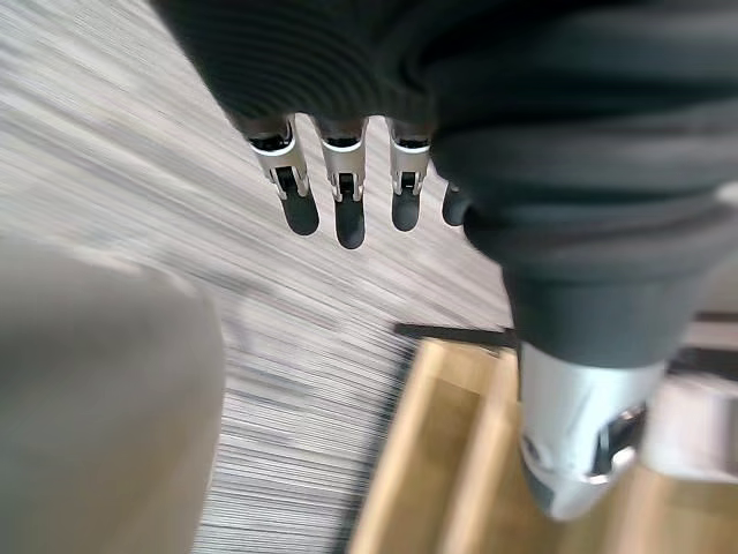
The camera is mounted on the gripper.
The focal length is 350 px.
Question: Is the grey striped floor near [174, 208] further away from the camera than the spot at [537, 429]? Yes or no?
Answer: Yes

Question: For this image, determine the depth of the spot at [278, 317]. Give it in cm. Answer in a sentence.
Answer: From the lens, the spot at [278, 317] is about 57.5 cm away.

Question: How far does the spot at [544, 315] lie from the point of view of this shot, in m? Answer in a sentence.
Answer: The spot at [544, 315] is at a depth of 0.062 m.

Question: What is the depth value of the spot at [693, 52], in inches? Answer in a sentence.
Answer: Measured from the camera, the spot at [693, 52] is 1.4 in away.

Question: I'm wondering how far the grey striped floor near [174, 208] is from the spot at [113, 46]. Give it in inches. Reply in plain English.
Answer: Straight-line distance, the spot at [113, 46] to the grey striped floor near [174, 208]: 9.0 in.

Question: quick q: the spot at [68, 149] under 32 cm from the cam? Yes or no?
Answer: No

